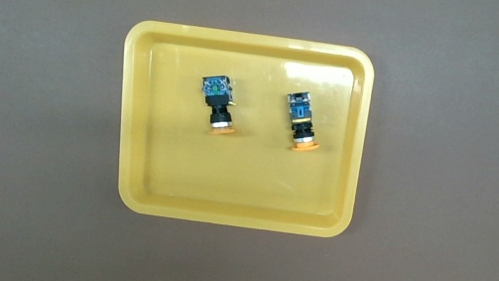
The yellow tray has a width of 0.332m.
